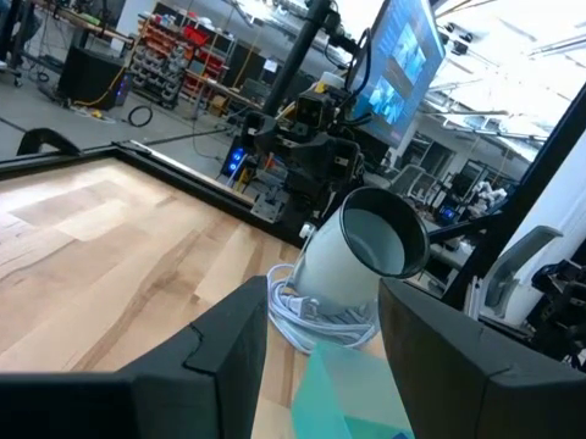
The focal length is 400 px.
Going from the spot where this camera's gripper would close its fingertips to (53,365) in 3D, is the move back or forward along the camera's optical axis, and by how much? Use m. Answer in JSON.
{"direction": "forward", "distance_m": 0.129}

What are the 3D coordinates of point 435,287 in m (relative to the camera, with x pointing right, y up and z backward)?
(0.265, -0.127, -0.739)

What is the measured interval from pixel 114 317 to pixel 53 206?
154 millimetres

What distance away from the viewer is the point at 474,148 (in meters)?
3.728

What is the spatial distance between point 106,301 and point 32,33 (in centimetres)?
349.1

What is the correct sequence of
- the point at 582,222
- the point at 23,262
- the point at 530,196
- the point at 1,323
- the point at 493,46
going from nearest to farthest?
the point at 1,323
the point at 23,262
the point at 530,196
the point at 582,222
the point at 493,46

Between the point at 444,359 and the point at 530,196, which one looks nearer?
the point at 444,359

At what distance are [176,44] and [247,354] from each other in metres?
4.142

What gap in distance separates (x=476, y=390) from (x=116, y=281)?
32.3 centimetres

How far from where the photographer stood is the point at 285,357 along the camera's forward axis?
0.362m

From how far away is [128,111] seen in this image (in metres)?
3.371

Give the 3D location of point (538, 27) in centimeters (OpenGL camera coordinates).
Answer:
(198.1, 155.0, -319.3)

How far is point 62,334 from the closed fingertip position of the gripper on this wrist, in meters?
0.228

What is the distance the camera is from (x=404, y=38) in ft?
3.439

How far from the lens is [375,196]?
18.40 inches

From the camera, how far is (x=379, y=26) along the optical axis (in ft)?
3.001

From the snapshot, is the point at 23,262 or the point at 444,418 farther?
the point at 23,262

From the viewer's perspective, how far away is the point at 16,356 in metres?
0.232

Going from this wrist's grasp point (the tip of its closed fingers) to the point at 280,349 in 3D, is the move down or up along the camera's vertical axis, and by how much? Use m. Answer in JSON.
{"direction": "down", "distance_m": 0.102}

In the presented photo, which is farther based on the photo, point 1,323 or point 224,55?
point 224,55

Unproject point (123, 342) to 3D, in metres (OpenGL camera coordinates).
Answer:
(-0.121, -0.088, -0.279)

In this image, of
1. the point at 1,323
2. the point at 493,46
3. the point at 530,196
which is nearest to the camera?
the point at 1,323

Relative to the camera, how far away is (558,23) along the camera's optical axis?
311.5 centimetres

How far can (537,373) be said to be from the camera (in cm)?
5.7

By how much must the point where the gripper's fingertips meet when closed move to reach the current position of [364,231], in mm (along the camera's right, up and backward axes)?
(76, 6, -361)

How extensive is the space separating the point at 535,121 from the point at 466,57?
0.834 m
